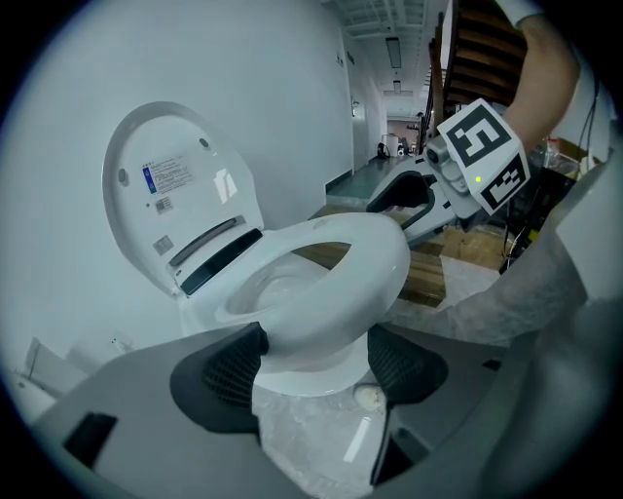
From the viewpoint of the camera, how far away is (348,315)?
0.289 ft

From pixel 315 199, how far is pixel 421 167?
43.47 inches

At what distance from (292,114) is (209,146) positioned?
0.66 m

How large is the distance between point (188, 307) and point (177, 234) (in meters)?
0.20

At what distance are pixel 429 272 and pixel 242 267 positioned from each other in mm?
948

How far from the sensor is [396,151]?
3.88 m

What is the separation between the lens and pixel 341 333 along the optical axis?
0.09 metres

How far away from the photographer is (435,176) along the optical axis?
13.5 cm

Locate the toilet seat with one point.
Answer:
[360,264]

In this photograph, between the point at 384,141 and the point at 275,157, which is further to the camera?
the point at 384,141

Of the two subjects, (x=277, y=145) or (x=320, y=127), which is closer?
(x=277, y=145)

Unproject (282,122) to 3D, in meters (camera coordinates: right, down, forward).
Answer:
(-0.181, -0.741, 0.686)

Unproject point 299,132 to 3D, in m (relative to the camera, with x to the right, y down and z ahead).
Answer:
(-0.098, -0.786, 0.824)

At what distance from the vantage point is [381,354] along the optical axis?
2.69 inches

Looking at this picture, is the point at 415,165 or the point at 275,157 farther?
the point at 275,157

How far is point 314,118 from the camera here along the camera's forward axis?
0.91m

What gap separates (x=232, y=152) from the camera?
1.276 ft

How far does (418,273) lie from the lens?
743 millimetres
